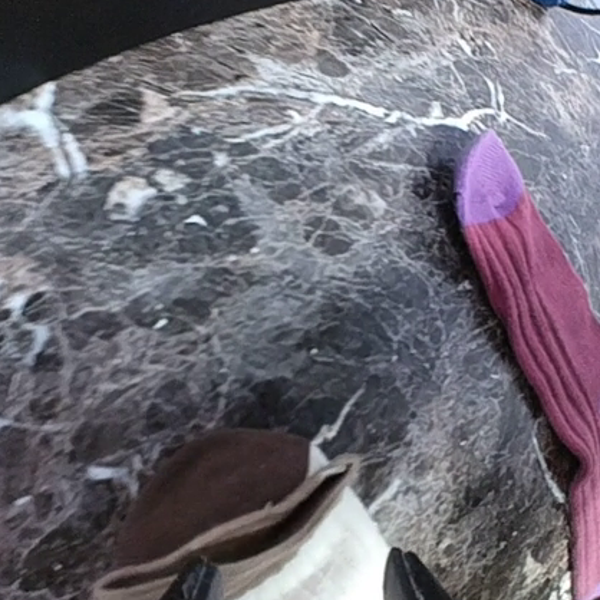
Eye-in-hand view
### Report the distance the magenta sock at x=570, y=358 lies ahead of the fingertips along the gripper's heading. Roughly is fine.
0.13 metres.

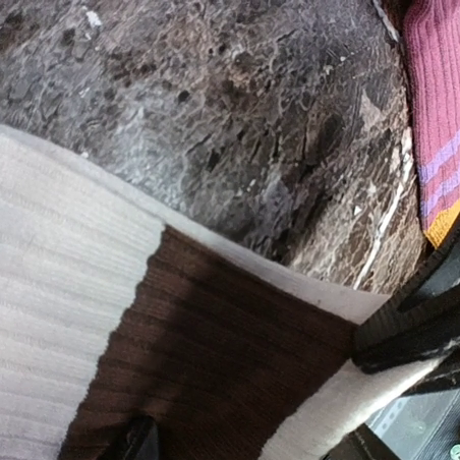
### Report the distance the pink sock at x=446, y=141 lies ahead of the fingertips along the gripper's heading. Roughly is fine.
0.10 metres.

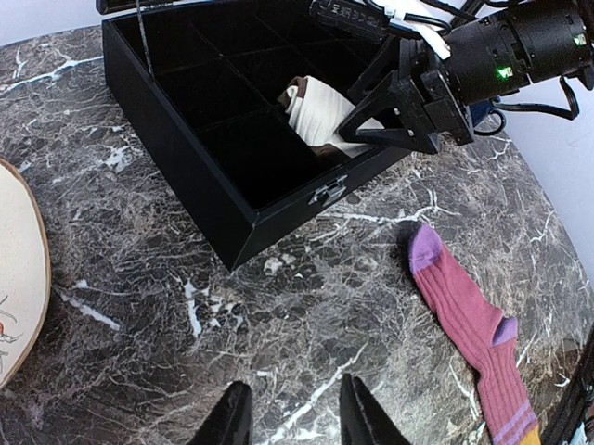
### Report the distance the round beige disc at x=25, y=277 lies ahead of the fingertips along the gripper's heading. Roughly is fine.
0.07 metres.

